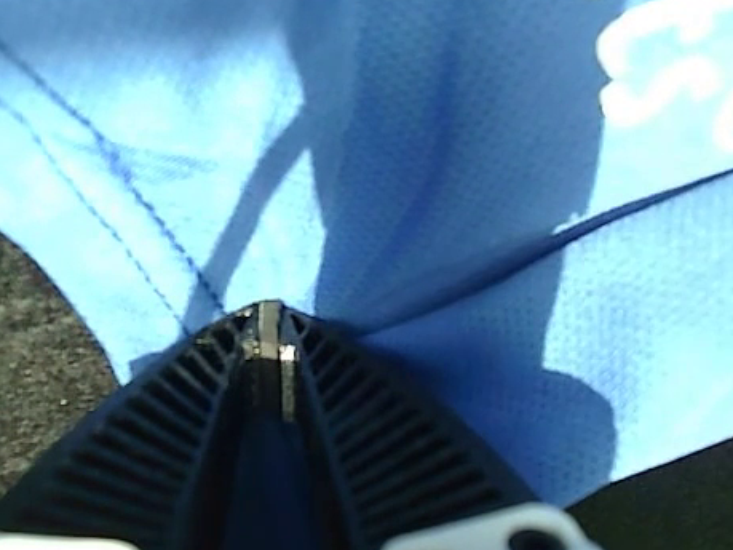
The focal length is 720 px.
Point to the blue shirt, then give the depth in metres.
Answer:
(451, 87), 0.106 metres

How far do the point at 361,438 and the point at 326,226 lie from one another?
0.036 metres

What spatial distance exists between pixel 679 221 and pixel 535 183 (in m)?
0.026

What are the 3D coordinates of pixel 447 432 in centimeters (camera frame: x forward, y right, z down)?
(9.8, 1.1, 2.1)

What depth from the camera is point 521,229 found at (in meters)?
0.117

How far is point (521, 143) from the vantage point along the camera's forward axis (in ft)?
0.363

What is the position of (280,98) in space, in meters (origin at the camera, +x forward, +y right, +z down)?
(0.107, -0.013, -0.027)

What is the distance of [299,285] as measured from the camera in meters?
0.121

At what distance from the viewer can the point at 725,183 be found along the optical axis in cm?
12.1

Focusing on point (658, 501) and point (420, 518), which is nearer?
point (420, 518)

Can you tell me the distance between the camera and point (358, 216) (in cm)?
11.6

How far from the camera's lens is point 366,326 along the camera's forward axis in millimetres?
124

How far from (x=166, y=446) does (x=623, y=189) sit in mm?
80

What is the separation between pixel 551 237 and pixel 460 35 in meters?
0.037

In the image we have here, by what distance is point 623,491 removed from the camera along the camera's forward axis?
0.148 metres

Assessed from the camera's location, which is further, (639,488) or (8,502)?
(639,488)

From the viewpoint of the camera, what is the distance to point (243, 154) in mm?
111
